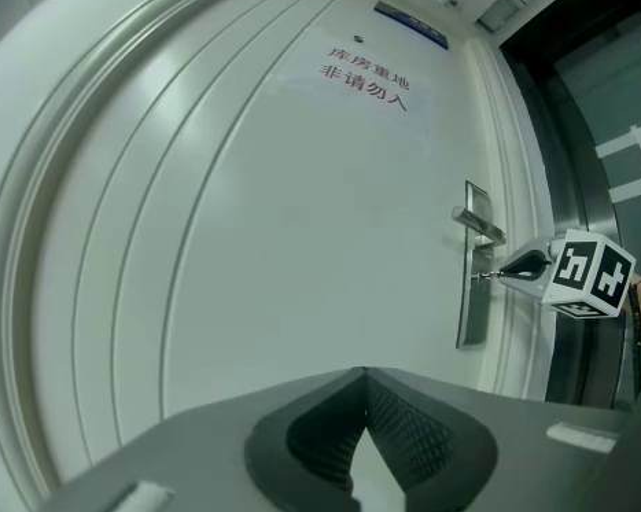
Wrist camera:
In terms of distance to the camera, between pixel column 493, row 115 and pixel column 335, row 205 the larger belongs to pixel column 493, row 115.
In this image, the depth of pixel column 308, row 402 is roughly 6.9 cm.
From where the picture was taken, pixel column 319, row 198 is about 28.7 cm away.
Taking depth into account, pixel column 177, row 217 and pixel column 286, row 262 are 15.4 cm apart.
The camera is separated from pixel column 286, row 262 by 26.6 cm.
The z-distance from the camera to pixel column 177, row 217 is 25.1 cm.
